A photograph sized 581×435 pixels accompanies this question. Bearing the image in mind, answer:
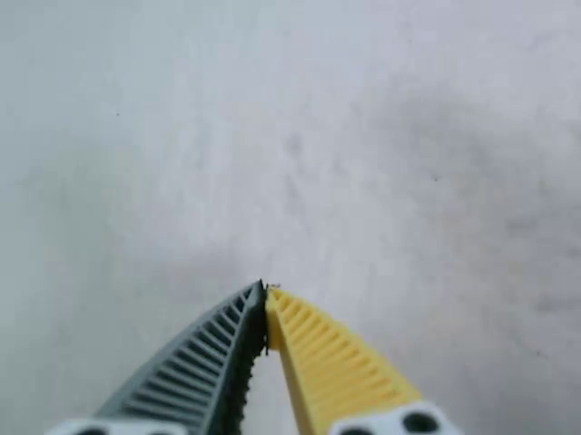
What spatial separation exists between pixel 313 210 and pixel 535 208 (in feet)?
0.298

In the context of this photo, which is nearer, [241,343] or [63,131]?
[241,343]

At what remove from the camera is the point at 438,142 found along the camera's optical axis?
18.3cm

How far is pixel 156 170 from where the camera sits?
189 millimetres

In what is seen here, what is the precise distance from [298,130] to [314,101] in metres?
0.018

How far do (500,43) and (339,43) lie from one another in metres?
0.078

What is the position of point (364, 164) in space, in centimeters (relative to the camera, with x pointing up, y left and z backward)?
(2.5, -3.2, -18.2)

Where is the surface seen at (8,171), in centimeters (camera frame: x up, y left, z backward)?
(2.3, 13.4, -19.5)

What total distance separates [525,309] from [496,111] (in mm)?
89

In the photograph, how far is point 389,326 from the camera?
157mm

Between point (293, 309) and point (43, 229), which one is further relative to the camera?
point (43, 229)

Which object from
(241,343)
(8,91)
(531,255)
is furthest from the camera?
(8,91)

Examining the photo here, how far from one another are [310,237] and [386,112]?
71mm

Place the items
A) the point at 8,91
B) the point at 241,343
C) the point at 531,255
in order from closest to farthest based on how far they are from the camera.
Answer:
the point at 241,343
the point at 531,255
the point at 8,91

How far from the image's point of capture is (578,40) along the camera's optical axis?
197 millimetres

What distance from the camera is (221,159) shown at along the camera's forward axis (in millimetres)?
189

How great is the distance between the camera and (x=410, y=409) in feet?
0.260

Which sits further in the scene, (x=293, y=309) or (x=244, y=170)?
(x=244, y=170)

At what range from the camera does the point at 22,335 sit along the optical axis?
0.544 ft

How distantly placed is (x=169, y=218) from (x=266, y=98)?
0.074 metres

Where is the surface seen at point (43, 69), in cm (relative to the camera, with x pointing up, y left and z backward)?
(7.9, 13.1, -21.6)

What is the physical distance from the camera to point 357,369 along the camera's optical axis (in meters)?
0.094

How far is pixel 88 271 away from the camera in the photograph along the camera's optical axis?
0.571ft
